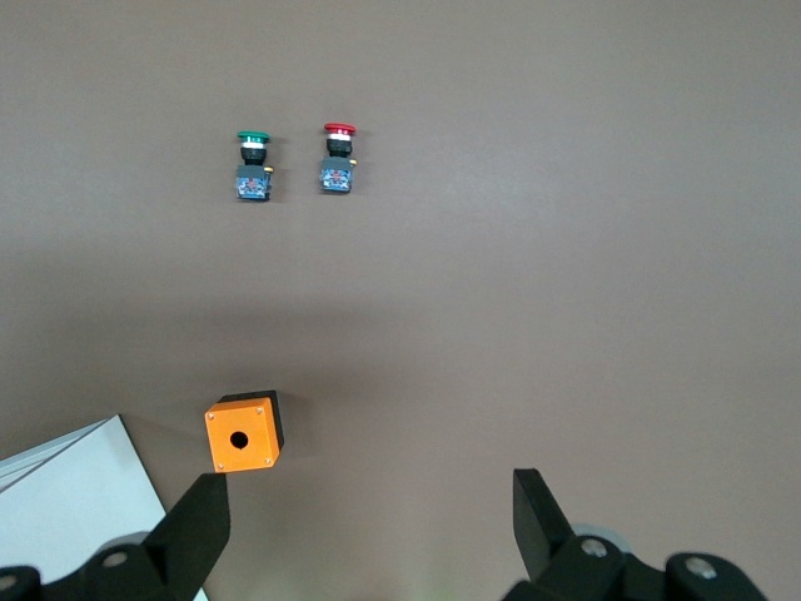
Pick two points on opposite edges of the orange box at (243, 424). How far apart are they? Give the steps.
True size ≈ 9.1 cm
Endpoints: (240, 395), (249, 468)
Size in pixels = √((249 - 240)² + (468 - 395)²) = 74 px
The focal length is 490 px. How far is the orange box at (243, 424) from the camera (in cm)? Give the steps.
Depth = focal length · true size / size in pixels = 490 · 9.1 / 74 = 60.3 cm
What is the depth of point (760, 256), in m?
0.620
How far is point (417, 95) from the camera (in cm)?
58.6
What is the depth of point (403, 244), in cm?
61.1
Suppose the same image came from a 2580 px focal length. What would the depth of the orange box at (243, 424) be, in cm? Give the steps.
Depth = focal length · true size / size in pixels = 2580 · 9.1 / 74 = 317.3 cm
